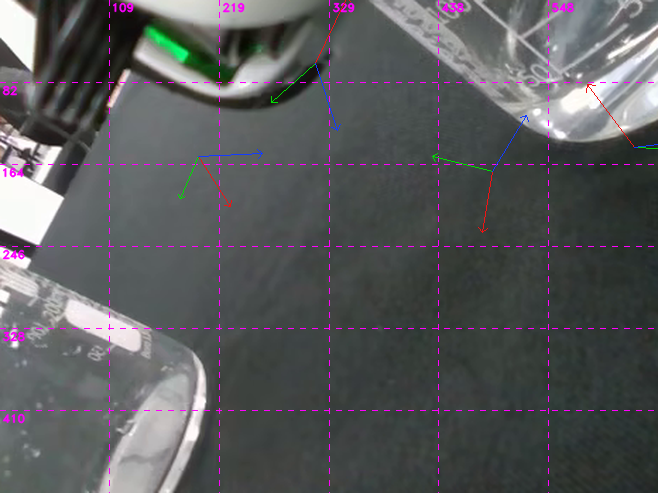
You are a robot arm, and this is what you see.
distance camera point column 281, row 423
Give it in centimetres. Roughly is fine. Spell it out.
nineteen centimetres
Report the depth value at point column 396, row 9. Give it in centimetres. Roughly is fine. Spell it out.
thirteen centimetres
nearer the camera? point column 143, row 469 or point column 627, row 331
point column 627, row 331
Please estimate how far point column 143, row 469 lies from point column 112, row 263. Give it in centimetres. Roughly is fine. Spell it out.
twenty-three centimetres
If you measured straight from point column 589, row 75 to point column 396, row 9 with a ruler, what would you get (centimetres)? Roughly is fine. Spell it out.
three centimetres
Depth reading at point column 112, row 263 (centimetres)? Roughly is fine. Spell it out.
forty-three centimetres
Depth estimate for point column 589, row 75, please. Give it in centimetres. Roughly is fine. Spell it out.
thirteen centimetres
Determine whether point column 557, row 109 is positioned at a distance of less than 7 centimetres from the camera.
no
